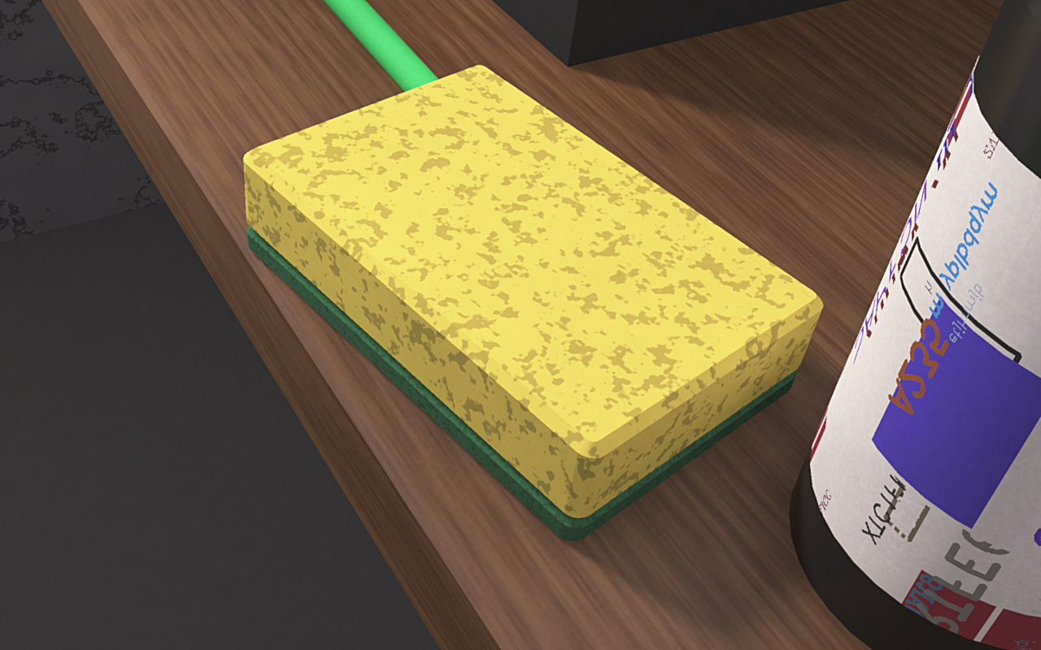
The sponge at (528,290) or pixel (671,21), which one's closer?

The sponge at (528,290).

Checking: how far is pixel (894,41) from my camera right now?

Approx. 38.3 cm.

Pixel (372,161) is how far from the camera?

Approx. 25.7 cm.

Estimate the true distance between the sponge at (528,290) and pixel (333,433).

Approx. 5.6 cm.

